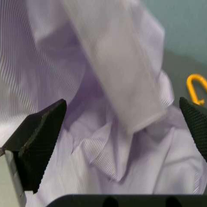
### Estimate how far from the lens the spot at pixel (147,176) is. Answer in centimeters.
I'd say 21.5 cm.

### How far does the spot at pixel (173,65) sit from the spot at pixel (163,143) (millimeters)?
Straight line: 282 mm.

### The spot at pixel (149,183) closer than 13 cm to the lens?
No

